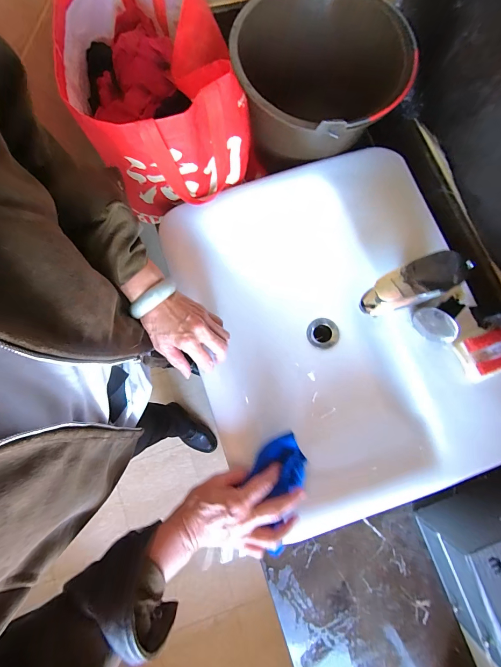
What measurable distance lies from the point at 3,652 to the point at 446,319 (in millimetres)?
581

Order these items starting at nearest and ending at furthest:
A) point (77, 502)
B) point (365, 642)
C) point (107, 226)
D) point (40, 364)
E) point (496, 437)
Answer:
1. point (40, 364)
2. point (77, 502)
3. point (107, 226)
4. point (496, 437)
5. point (365, 642)

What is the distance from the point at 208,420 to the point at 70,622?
2.844 ft

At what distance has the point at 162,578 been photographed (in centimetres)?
32.3

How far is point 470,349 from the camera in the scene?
42.0cm

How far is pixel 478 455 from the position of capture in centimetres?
42.4

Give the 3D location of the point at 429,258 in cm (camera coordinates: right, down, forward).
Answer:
(21.0, -8.9, 35.4)

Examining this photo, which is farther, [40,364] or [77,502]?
[77,502]

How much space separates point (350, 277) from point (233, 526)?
17.03 inches

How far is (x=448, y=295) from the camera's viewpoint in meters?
0.432

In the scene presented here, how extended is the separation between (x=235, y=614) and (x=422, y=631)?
0.813 meters

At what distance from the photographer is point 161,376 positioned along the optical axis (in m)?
1.122

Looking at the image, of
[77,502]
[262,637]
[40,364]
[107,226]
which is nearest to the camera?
[40,364]

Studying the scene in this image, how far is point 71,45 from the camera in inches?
17.81

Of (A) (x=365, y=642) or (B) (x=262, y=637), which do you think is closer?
(A) (x=365, y=642)

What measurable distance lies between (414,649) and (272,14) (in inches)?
40.29

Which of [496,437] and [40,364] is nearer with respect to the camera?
[40,364]

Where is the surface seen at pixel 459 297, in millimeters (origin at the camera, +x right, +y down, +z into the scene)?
(309, -54, 445)

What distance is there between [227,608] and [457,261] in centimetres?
126.3

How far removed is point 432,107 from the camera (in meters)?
0.446

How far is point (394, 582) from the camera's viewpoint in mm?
481

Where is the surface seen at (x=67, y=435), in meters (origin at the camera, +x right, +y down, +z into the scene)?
(-0.121, 0.067, 0.199)

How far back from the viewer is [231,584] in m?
1.051
